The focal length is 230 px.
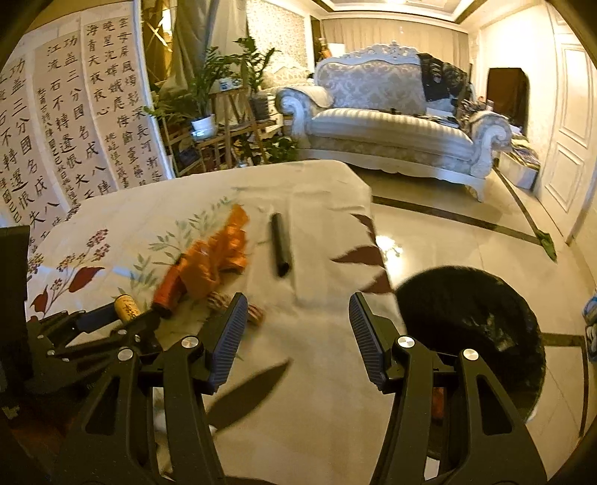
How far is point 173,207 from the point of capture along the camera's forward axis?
345mm

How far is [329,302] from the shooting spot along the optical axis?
18.4 centimetres

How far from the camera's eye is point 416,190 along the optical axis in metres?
1.545

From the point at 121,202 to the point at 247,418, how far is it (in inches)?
19.87

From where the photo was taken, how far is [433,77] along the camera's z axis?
1422mm

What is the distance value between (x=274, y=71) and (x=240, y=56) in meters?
2.239

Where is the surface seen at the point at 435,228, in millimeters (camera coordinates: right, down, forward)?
(837, -75, 1234)

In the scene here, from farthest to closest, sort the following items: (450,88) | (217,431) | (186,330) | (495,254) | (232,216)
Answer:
1. (450,88)
2. (495,254)
3. (232,216)
4. (186,330)
5. (217,431)

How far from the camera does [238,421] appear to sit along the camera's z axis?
11.6 centimetres

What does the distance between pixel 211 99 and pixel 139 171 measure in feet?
2.340

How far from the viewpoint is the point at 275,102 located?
1644 mm

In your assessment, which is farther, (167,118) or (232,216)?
(167,118)

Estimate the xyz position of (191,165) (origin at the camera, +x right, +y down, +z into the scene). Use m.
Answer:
(-0.798, -0.561, 1.507)

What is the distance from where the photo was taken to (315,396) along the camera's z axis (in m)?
0.128

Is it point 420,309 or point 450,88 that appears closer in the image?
point 420,309

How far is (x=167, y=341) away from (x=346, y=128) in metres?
1.723

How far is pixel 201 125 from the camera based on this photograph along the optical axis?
1.204m

